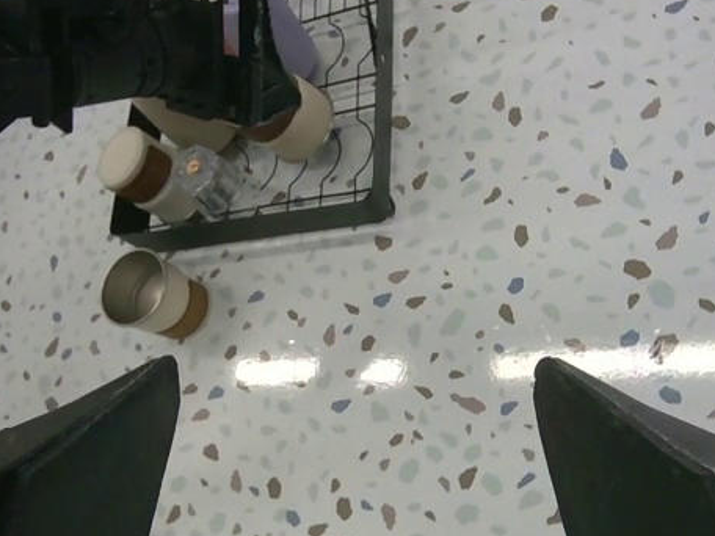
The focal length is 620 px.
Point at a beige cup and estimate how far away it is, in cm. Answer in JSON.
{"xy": [137, 282], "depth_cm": 62.1}
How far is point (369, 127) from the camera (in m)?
0.604
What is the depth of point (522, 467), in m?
0.486
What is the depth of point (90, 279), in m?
0.716
